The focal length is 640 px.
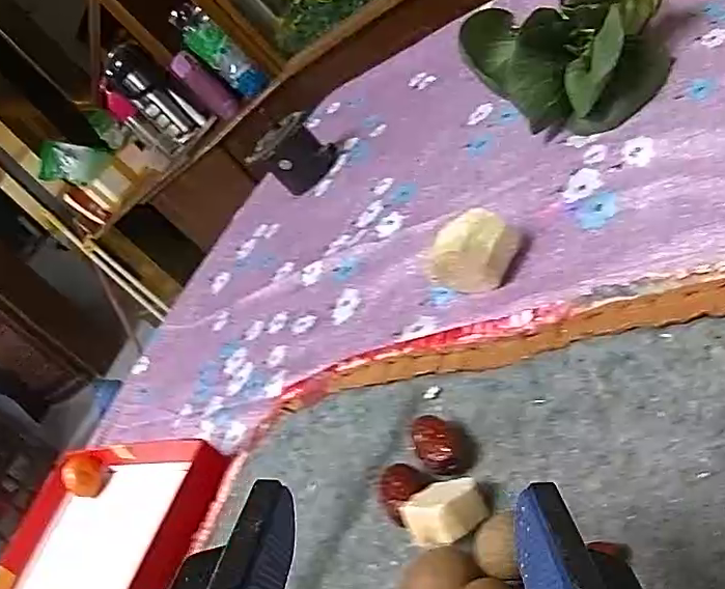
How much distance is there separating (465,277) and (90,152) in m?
2.064

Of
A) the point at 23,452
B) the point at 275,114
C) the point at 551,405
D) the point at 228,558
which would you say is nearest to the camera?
the point at 228,558

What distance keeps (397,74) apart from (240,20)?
0.993 metres

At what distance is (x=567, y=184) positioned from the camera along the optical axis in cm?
31.7

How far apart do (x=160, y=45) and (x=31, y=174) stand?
872 mm

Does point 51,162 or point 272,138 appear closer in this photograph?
point 272,138

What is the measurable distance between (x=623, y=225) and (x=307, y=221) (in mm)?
339

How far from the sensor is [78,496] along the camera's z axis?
46.7 cm

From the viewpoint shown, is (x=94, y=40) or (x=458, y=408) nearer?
(x=458, y=408)

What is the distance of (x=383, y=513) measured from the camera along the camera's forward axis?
0.243 metres

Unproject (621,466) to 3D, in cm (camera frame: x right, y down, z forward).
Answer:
(8.1, 5.3, 18.3)

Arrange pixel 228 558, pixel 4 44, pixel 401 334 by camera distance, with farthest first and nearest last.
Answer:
pixel 4 44, pixel 401 334, pixel 228 558

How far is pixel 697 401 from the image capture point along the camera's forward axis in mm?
177

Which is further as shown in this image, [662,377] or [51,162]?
[51,162]

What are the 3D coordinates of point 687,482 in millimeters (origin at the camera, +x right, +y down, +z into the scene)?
(94, 54, 163)

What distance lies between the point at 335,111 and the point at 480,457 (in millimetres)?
605

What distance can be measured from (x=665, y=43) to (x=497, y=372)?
25.4 centimetres

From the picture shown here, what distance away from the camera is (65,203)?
7.073ft

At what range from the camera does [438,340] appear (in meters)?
0.285

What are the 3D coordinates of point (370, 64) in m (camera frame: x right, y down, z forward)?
(0.015, -0.548, 1.455)

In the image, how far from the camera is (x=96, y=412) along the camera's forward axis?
3.438 meters

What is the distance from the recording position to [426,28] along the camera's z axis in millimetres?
1324

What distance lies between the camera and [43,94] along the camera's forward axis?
2.111m
